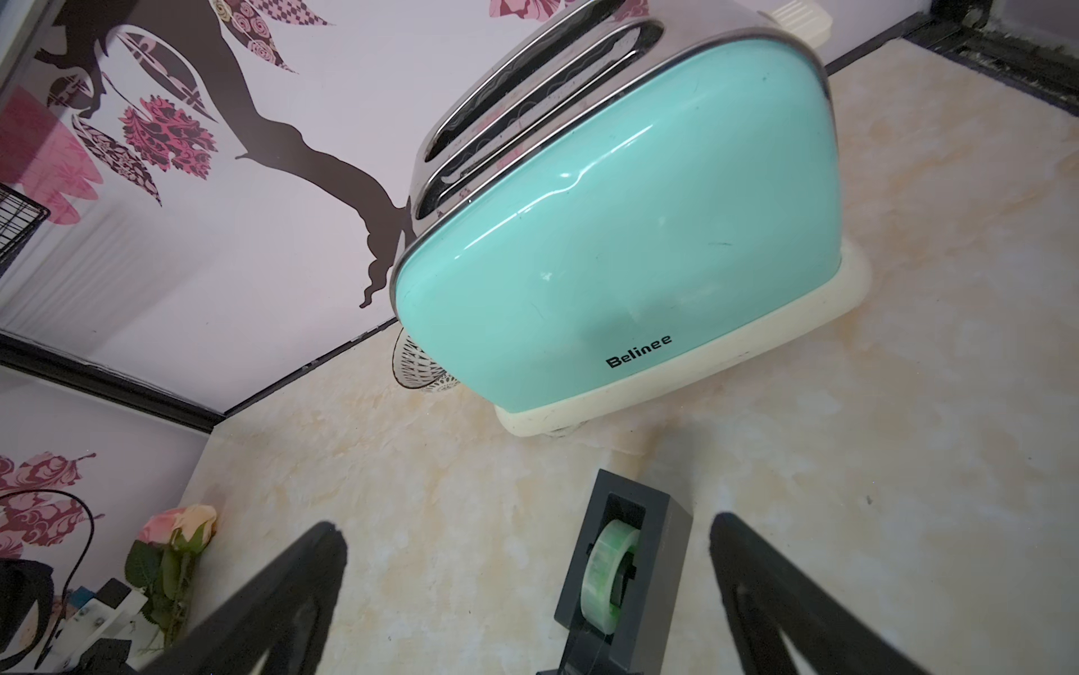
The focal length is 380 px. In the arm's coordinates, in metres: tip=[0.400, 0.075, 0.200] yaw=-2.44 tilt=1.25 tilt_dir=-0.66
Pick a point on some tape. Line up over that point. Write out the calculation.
Tape: pixel (616, 544)
Spot straight below the gripper: (703, 621)
Offset right in the picture: about -0.021 m
Offset up in the picture: about 0.026 m
Picture right, in the arm's axes = (cos(yaw), sin(yaw)) = (cos(-2.44), sin(-2.44)) = (-0.764, -0.645)
Picture up, in the arm's axes = (-sin(yaw), cos(yaw)) = (0.645, -0.764)
Move = offset right * picture right + offset up * picture up = -0.021 * (-0.764, -0.645) + 0.026 * (0.645, -0.764) = (0.033, -0.006) m
Target = tip + move = (0.400, 0.075) + (0.033, -0.006) = (0.433, 0.069) m
Distance to move = sqrt(0.033^2 + (-0.006)^2) = 0.034 m
Lined up before the move (within 0.02 m)? 0.034 >= 0.02, so no
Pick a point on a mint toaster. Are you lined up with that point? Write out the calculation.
Mint toaster: pixel (631, 247)
Spot straight below the gripper: (703, 621)
Offset right in the picture: about 0.036 m (measured parallel to the ground, though from here the point appears left of the landing spot)
Offset up in the picture: about 0.132 m
Picture right, in the arm's axes = (cos(yaw), sin(yaw)) = (cos(-2.44), sin(-2.44)) = (-0.764, -0.645)
Picture up, in the arm's axes = (-sin(yaw), cos(yaw)) = (0.645, -0.764)
Move = offset right * picture right + offset up * picture up = 0.036 * (-0.764, -0.645) + 0.132 * (0.645, -0.764) = (0.058, -0.124) m
Target = tip + move = (0.400, 0.075) + (0.058, -0.124) = (0.458, -0.049) m
Distance to move = sqrt(0.058^2 + (-0.124)^2) = 0.137 m
Lined up (within 0.02 m)? 0.137 >= 0.02, so no
